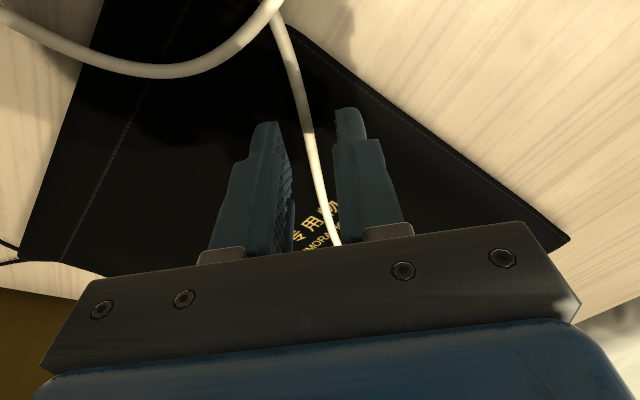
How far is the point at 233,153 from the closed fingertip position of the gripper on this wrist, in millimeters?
54

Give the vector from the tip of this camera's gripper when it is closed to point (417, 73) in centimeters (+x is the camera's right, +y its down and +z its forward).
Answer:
(5.0, -3.3, 0.4)

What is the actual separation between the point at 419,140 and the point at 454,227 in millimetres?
88

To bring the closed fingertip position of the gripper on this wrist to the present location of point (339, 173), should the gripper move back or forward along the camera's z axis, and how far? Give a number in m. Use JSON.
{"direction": "back", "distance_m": 0.045}

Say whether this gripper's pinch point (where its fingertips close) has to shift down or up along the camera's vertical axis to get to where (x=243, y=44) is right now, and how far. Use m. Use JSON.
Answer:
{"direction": "up", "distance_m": 0.035}

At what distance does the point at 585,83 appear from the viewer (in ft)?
0.531

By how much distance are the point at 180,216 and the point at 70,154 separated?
69mm

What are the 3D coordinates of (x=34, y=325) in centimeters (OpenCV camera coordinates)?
(-23.1, 10.2, 26.7)

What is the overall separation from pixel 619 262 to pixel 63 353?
371 millimetres

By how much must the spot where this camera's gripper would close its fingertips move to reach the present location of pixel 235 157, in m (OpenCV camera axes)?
(-0.043, 0.003, 0.033)

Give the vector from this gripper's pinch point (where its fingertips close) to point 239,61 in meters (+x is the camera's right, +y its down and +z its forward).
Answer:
(-0.032, -0.035, -0.006)

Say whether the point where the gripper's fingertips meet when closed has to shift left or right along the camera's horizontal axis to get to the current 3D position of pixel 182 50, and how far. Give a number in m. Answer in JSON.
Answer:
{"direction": "left", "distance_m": 0.054}

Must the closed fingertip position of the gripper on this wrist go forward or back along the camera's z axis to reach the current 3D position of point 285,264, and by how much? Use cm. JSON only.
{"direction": "back", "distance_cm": 8.3}

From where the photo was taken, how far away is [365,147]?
113 mm

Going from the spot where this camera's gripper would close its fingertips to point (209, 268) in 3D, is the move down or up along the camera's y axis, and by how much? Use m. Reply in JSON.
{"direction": "down", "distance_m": 0.041}

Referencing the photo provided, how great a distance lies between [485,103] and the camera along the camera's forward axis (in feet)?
0.550

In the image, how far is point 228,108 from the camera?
0.162 metres

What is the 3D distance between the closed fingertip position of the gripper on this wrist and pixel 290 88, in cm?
2.9

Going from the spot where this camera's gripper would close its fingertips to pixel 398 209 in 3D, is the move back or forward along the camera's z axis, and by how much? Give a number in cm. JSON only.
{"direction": "back", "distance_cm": 6.3}

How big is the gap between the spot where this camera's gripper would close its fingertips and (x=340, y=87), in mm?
29
